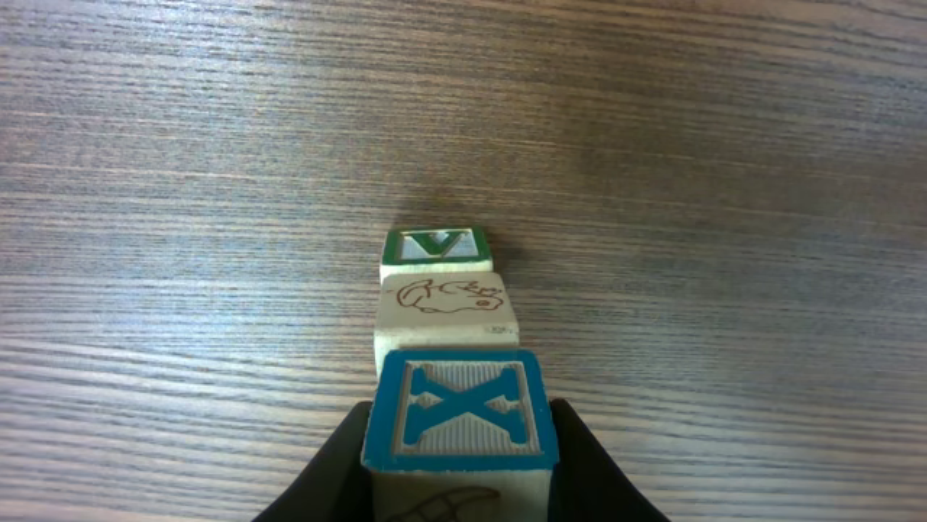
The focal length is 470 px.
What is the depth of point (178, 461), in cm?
18.1
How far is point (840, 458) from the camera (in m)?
0.208
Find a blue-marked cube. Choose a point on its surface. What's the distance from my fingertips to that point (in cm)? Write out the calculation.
Where the fingertips would meet: at (460, 428), depth ≈ 9.5 cm
Blue-marked cube: at (461, 435), depth ≈ 7.4 cm
Ahead = object depth - fingertip depth = 7.4 - 9.5 = -2.1 cm
Right of the fingertips ≈ 0.0 cm
Down from the fingertips ≈ -0.6 cm
Total distance = sqrt(ahead^2 + right^2 + down^2) = sqrt((-2.1)^2 + 0.0^2 + (-0.6)^2) = 2.2 cm
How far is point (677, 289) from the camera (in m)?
0.167
